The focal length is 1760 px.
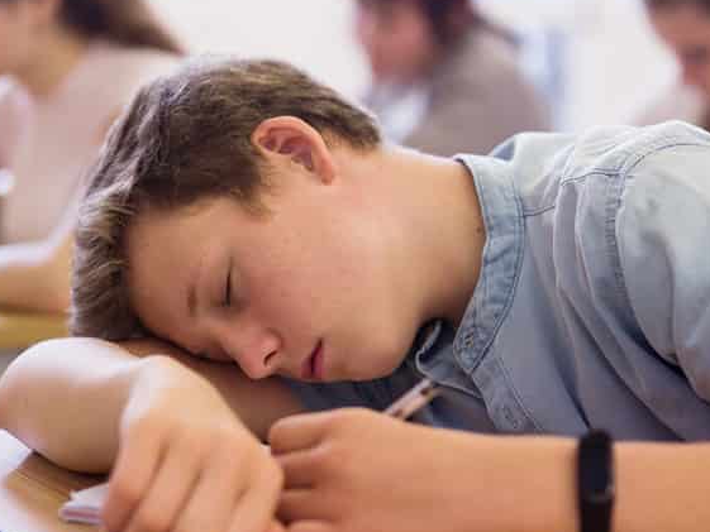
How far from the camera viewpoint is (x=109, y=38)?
2.36 metres

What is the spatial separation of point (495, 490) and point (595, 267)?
197 millimetres

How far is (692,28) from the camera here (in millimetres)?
3029

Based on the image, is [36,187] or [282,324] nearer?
[282,324]

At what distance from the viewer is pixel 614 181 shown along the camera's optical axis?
3.38 feet

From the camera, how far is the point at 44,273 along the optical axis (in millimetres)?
1919

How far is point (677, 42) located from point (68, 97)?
1.20 meters

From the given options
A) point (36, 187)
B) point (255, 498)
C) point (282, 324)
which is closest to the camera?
point (255, 498)

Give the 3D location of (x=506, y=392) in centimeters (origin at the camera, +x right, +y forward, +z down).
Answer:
(10, 112, 8)

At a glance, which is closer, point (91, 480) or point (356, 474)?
point (356, 474)

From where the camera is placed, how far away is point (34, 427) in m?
1.15

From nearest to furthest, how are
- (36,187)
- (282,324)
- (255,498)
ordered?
(255,498) < (282,324) < (36,187)

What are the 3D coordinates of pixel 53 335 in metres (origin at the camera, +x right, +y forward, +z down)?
(-0.32, 1.86, 0.07)

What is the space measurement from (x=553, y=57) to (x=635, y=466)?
5.76 metres

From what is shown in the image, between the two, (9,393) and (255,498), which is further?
(9,393)

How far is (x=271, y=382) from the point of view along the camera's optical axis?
1217 millimetres

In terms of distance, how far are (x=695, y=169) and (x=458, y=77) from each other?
8.15 ft

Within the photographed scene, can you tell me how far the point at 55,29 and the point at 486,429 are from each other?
1331 millimetres

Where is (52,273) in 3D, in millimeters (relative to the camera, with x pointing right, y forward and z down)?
(-331, 1915, 8)

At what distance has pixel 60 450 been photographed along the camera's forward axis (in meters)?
1.12

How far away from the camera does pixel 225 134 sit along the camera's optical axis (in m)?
1.09

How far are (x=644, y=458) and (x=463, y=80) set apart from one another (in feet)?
8.57

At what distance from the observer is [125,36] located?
237 centimetres
